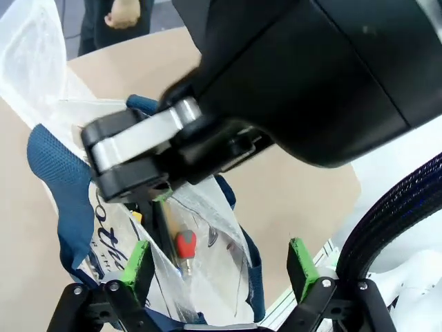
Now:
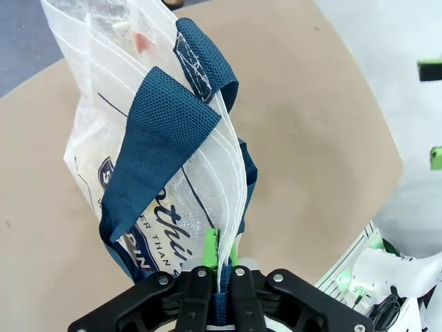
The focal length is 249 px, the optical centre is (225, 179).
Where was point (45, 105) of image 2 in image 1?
[18, 122]
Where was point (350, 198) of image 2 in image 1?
[308, 218]
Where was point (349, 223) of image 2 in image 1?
[308, 242]
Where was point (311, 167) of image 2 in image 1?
[270, 189]
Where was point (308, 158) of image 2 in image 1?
[266, 181]
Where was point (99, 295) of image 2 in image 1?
hidden
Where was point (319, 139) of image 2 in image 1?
[277, 163]
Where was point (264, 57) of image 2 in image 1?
hidden
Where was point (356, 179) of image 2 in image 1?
[313, 200]
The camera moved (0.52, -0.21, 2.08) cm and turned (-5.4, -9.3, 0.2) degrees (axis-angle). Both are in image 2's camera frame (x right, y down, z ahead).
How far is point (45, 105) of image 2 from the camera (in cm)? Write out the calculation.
In image 1: (18, 122)
Lens distortion: too large to triangulate
Depth by eye ≈ 31.4 cm
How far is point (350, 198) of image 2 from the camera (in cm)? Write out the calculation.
In image 1: (308, 218)
Lens distortion: too large to triangulate
Depth by eye ≈ 50.6 cm
